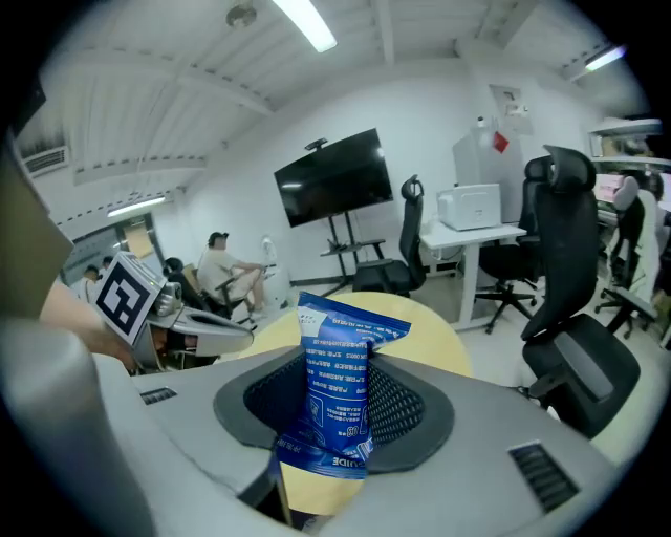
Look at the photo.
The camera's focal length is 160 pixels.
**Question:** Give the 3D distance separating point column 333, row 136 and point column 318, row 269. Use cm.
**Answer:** I'd say 264.1 centimetres.

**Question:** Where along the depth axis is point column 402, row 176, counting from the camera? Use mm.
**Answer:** Roughly 2326 millimetres from the viewpoint.

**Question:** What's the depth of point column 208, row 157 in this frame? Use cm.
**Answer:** The depth is 337.4 centimetres.

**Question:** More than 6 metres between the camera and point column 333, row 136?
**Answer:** No.

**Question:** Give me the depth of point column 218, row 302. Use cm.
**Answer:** 199.2 centimetres, roughly.

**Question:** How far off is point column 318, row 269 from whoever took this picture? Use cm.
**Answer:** Point column 318, row 269 sits about 338.9 centimetres away.

